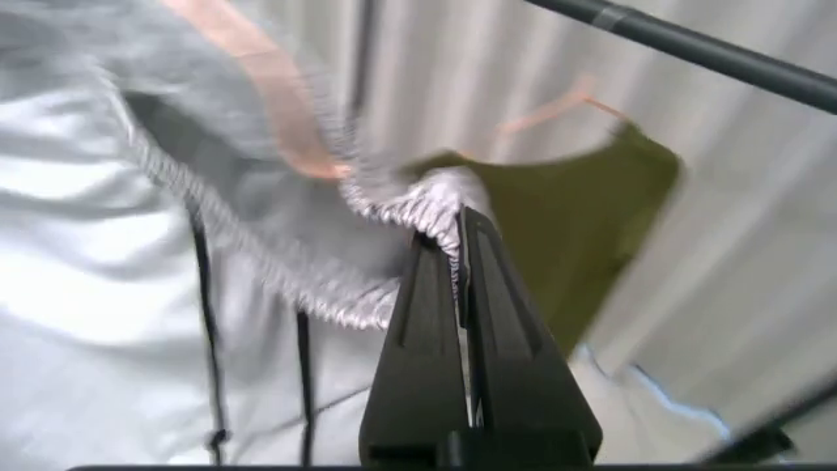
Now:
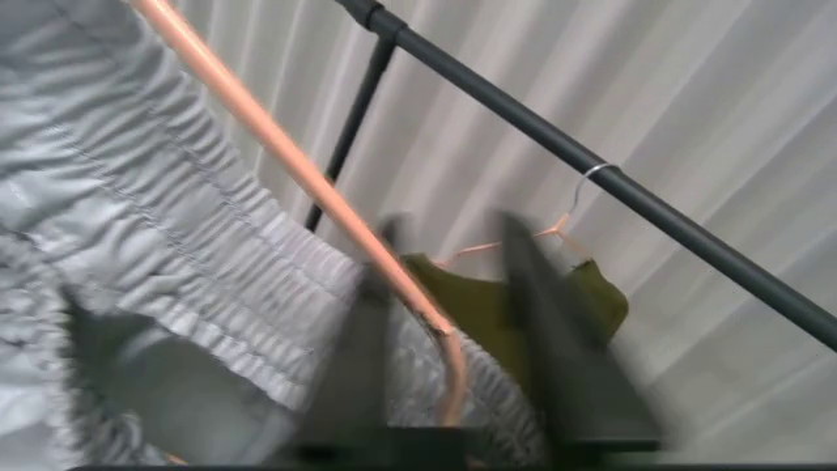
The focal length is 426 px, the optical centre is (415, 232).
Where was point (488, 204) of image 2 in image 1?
[526, 108]
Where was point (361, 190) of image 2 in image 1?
[398, 126]
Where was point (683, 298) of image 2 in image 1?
[756, 156]
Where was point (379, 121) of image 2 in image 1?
[399, 50]
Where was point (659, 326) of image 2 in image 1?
[733, 191]
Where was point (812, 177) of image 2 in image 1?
out of view
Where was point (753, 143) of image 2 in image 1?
out of view
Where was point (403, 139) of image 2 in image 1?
[427, 63]
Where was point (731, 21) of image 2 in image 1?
out of view
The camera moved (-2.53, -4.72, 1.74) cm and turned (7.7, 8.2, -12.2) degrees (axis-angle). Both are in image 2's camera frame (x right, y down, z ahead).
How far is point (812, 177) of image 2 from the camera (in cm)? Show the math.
Same point in image 1: out of view, so can't triangulate
Estimated depth ≈ 78.4 cm
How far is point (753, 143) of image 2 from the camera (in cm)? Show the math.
Same point in image 1: out of view, so can't triangulate
Estimated depth ≈ 81.5 cm
